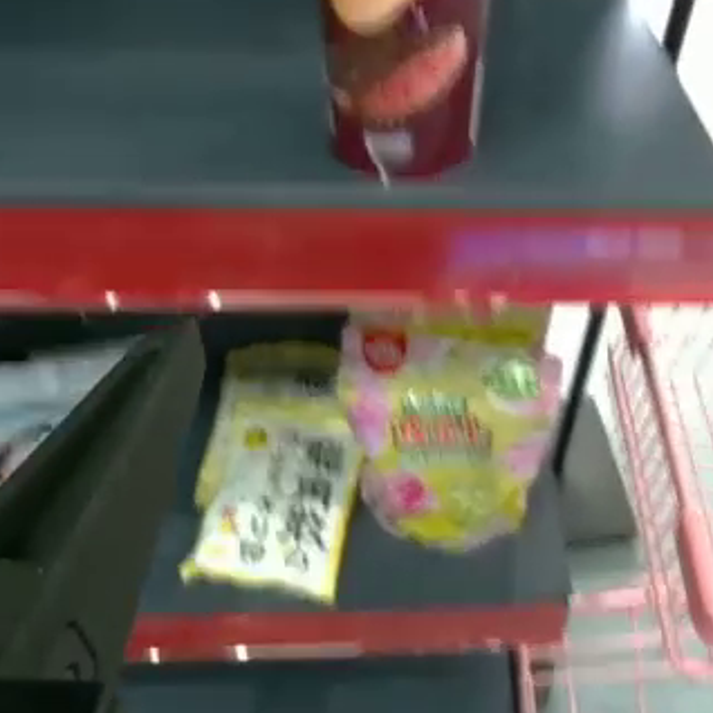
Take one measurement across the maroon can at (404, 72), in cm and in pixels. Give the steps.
True size ≈ 5.9 cm
Edge pixels: (328, 72), (480, 72)
Size in the image = 480 − 328 = 152 px
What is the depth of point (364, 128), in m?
0.29
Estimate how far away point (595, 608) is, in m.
1.06
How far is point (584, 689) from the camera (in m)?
1.00
